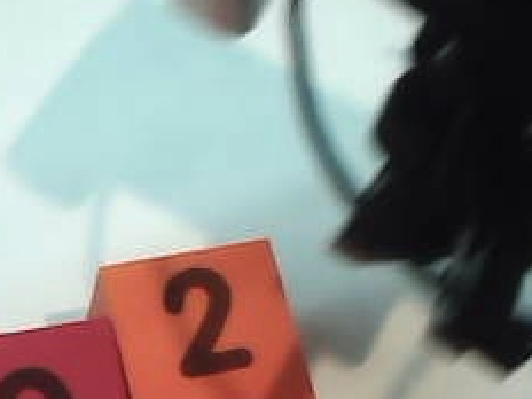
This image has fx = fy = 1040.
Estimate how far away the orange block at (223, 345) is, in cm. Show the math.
Physical size ≈ 5.1 cm
Opposite edges: (124, 371), (297, 327)
Size in the image = √((297 - 124)² + (371 - 327)²) = 179 px
Depth = focal length · physical size / size in the image = 1040 · 5.1 / 179 = 29.6 cm
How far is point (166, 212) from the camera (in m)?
0.358
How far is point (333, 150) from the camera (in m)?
0.378
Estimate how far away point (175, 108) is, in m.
0.376
